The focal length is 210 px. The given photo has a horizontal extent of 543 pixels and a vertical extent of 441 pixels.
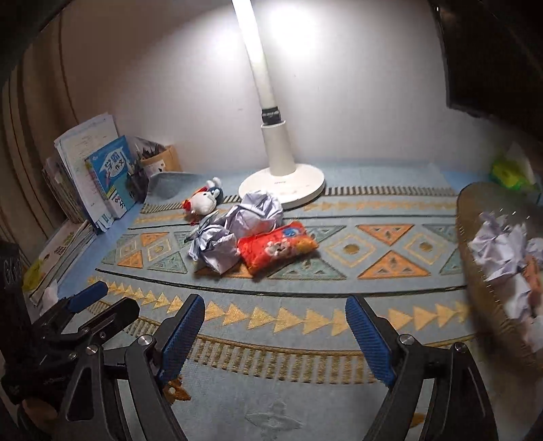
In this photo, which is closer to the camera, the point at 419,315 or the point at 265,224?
the point at 419,315

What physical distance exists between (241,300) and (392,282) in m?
0.161

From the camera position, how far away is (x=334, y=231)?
0.870 feet

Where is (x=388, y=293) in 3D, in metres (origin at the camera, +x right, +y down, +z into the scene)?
(0.114, 0.053, 0.181)

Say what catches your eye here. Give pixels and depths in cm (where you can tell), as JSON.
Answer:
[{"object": "plush", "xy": [204, 200], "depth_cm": 34.0}, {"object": "basket", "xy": [475, 258]}, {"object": "mat", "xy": [305, 390], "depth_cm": 13.4}, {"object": "red packet", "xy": [277, 249], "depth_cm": 23.1}]

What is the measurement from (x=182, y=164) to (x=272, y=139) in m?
0.277

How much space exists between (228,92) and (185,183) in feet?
0.781

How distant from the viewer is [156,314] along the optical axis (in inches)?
8.59

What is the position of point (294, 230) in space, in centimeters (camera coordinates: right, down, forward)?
(2.5, -1.3, 25.4)

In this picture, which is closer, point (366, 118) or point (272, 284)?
point (272, 284)

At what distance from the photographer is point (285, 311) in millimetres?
195

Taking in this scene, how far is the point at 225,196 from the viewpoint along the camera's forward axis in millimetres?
404

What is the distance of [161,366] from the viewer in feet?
0.200

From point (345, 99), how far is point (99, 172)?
608 millimetres

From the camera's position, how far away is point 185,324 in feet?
0.287

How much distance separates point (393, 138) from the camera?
341mm

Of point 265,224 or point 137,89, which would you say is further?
point 137,89

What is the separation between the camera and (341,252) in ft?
0.776
